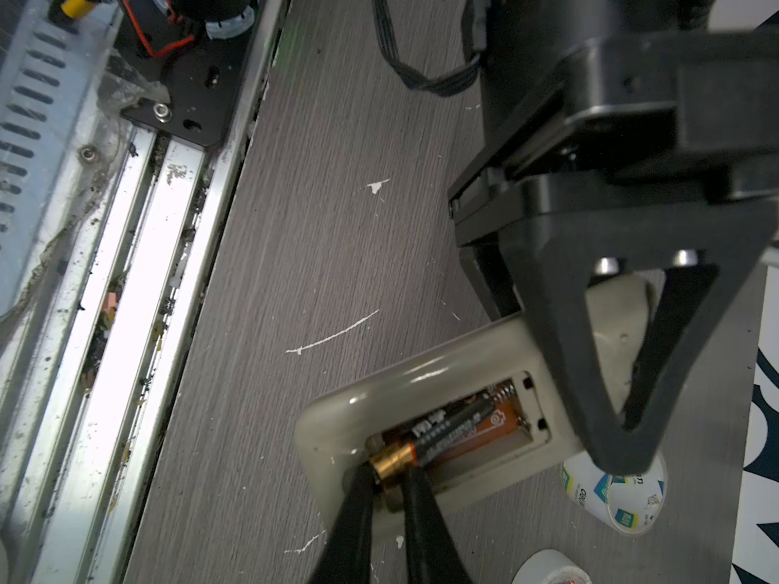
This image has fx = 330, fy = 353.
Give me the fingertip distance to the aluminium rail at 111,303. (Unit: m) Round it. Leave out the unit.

0.22

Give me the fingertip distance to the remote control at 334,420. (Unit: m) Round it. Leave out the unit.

0.02

